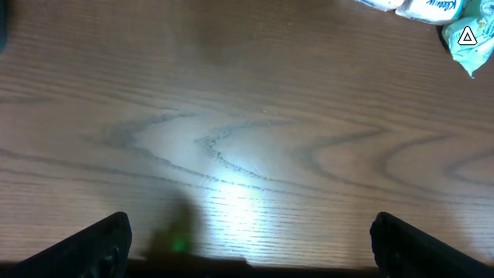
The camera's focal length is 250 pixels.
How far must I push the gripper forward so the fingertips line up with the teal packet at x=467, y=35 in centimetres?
around 19.7 cm
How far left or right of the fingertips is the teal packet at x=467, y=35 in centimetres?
right 21.8 cm
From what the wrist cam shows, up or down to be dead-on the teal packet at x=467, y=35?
up
